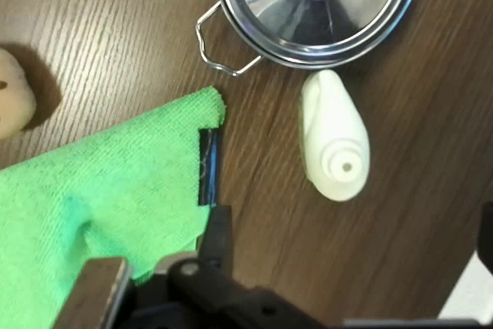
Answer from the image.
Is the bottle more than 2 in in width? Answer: nope
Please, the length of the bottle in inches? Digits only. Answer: 2.7
